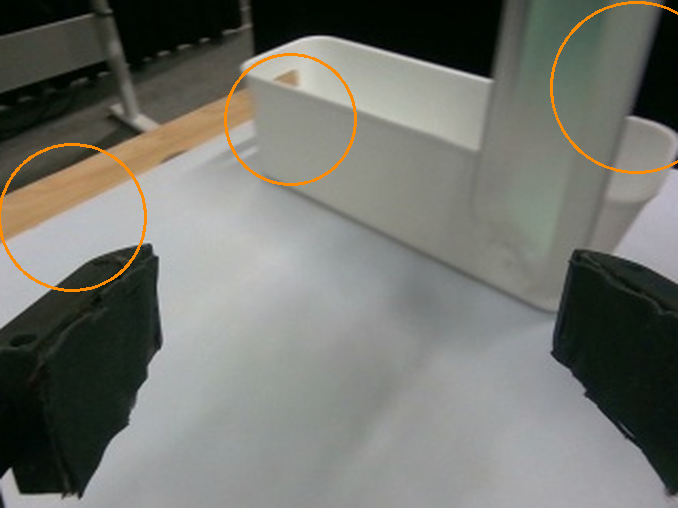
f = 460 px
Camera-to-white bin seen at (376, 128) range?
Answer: It's 287 mm away.
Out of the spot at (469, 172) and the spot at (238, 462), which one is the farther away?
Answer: That's the spot at (469, 172).
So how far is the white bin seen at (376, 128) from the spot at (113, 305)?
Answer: It comes to 238 mm.
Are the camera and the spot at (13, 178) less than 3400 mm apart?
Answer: Yes.
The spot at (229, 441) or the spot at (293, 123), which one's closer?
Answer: It looks like the spot at (229, 441) is nearer.
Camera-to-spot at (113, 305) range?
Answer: Maybe 75 mm.
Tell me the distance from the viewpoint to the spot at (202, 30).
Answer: Somewhere near 2332 mm.
